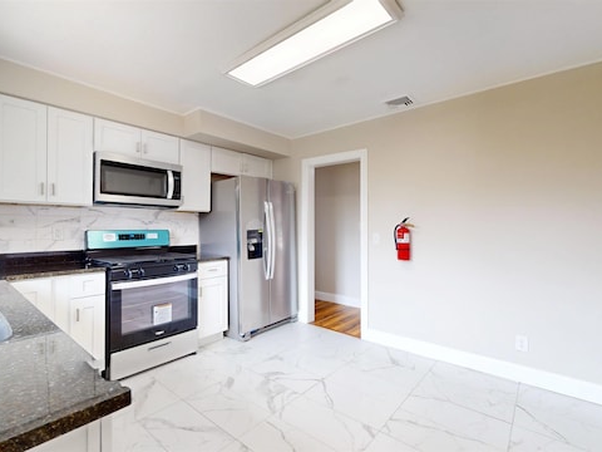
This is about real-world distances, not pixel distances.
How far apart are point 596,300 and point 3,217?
173 inches

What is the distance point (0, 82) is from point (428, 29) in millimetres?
2866

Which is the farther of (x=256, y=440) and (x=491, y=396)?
(x=491, y=396)

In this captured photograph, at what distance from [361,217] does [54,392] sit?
117 inches

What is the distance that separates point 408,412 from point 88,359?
199 centimetres

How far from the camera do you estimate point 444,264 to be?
281cm

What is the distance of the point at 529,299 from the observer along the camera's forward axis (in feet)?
7.95

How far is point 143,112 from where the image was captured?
2.80 m

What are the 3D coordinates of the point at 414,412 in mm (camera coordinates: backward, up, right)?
(-2046, -1236, 750)

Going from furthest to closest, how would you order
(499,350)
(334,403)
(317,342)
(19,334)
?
(317,342) > (499,350) > (334,403) > (19,334)

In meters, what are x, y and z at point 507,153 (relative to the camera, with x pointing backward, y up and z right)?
(-2.51, 0.58, 1.67)

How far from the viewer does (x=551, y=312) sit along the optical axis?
7.69 ft

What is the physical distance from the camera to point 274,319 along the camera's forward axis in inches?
140

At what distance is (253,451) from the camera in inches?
66.2

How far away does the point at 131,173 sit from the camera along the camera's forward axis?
268cm

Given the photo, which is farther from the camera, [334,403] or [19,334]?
[334,403]

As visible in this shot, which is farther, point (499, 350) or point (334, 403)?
point (499, 350)

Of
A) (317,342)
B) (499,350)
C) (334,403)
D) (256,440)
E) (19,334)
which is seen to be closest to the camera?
(19,334)

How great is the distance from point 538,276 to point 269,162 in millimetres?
3104

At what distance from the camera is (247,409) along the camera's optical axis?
6.68 feet

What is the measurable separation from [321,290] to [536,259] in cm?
322

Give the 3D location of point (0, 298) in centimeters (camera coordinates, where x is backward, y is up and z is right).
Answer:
(-143, -35, -144)

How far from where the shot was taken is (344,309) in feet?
15.0
